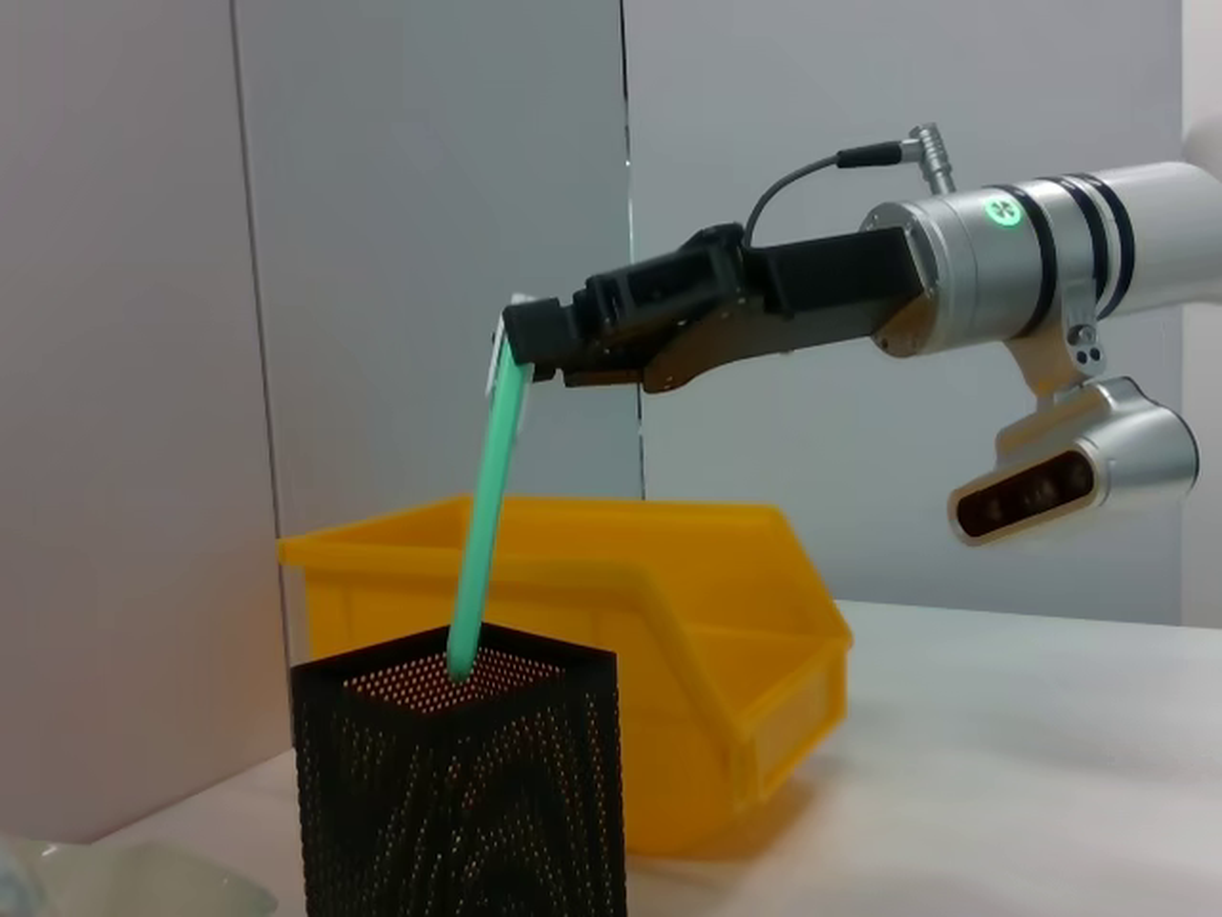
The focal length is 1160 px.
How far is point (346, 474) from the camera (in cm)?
63.8
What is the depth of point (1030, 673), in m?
0.67
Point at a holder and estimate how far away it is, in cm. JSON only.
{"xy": [461, 784], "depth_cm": 31.1}
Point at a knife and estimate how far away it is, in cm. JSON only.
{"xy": [487, 518], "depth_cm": 36.7}
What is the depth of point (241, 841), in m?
0.49
